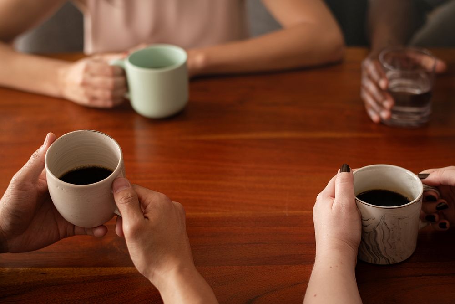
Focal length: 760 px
[request] How far is the mint green mug at <157, 79> from me, looking through this camera? Give it in inches. Format: JSON
[reply] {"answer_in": 43.5}
[request] From the camera, how far is the drinking glass? Give it in inches. Format: JSON
[reply] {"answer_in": 44.7}
[request] depth from camera for the spot at <346, 101>
Give it in inches. Format: JSON
[reply] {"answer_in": 46.6}
[request] Distance of the mint green mug at <157, 79> relative to the white ceramic cup at <386, 220>? Give it in inches. Format: JSON
[reply] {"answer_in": 16.0}
